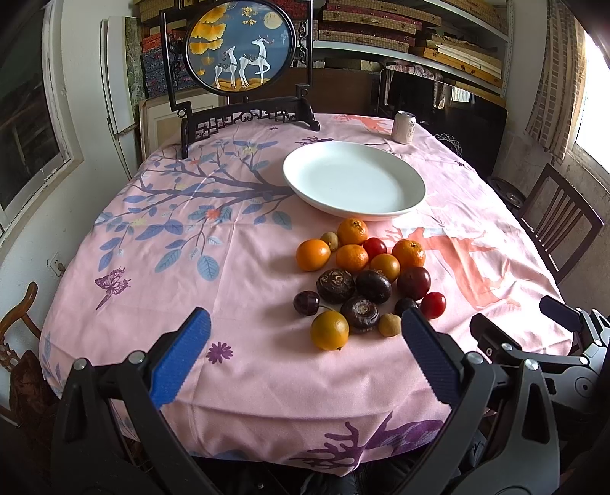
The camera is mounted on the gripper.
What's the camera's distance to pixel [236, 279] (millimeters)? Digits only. 266
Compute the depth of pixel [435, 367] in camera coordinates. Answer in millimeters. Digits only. 72
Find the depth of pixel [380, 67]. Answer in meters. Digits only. 1.124
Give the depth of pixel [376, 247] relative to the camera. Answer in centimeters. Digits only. 27.7
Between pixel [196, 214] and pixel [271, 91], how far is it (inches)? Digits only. 43.9
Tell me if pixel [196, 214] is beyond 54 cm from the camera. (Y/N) N
